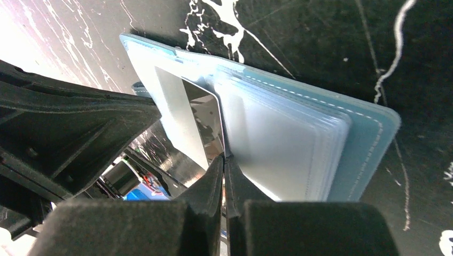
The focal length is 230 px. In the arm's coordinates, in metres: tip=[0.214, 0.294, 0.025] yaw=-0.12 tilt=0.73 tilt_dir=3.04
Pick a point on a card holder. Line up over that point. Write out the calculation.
Card holder: pixel (363, 144)
Where the gripper would land: (235, 148)
Offset right in the picture: about 0.059 m
Offset up in the picture: about 0.064 m
Picture right, in the arm's axes = (cos(yaw), sin(yaw)) = (cos(-0.12), sin(-0.12)) = (0.993, -0.120)
Picture up, in the arm's axes = (-sin(yaw), cos(yaw)) = (0.120, 0.993)
Move = offset right * picture right + offset up * picture up = 0.059 * (0.993, -0.120) + 0.064 * (0.120, 0.993) = (0.066, 0.056) m
New position = tip + move = (0.214, 0.294) + (0.066, 0.056) = (0.280, 0.350) m
Length of the move = sqrt(0.066^2 + 0.056^2) = 0.087 m
Lined up before the move (within 0.02 m)? 0.087 >= 0.02, so no
